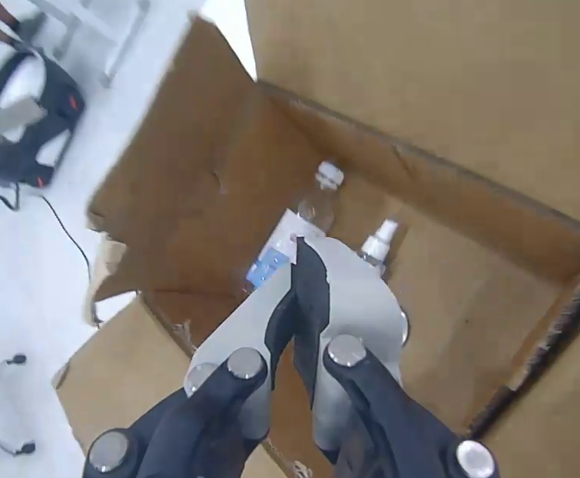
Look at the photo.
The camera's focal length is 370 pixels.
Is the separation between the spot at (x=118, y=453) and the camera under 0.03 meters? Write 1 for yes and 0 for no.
0

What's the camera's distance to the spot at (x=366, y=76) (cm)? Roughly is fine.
23 centimeters.

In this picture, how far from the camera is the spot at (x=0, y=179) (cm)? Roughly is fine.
187 centimeters.

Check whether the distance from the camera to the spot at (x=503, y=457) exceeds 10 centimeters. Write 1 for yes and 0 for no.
1

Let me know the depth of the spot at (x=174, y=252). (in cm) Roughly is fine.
34 centimeters.

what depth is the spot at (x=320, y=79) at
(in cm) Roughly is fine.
26 centimeters.

